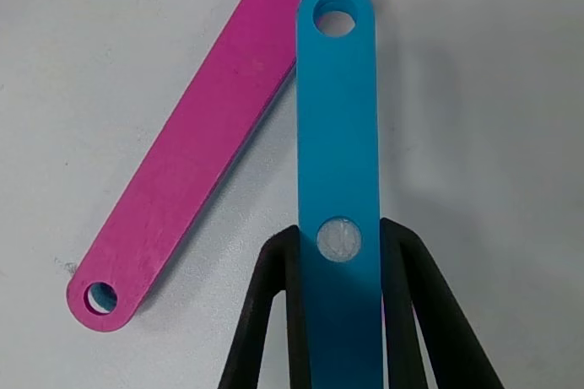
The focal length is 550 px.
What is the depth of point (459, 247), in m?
0.15
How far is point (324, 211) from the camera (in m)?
0.13
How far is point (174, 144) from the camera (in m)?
0.14
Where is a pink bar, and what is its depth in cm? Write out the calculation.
Location: (190, 151)
Endpoints: (173, 111), (239, 151)
Size in pixels = sqrt((239 - 173)**2 + (151 - 111)**2) = 77 px
Physical size ~ 2.0 cm
Depth = focal length * physical size / size in pixels = 550 * 2.0 / 77 = 14.3 cm
